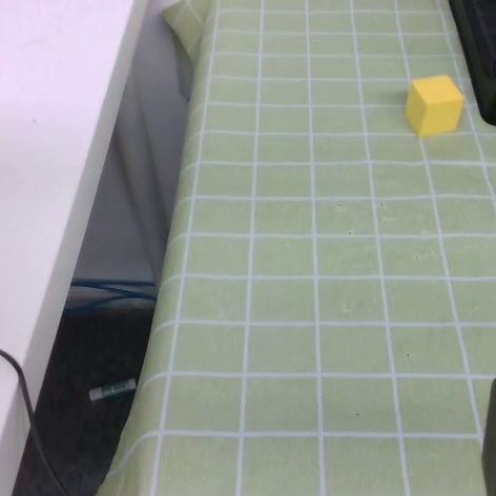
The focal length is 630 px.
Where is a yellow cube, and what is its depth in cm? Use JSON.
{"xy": [434, 107], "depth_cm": 56.2}
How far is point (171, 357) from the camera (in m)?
0.43
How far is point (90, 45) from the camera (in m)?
0.61
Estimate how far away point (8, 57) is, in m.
0.60
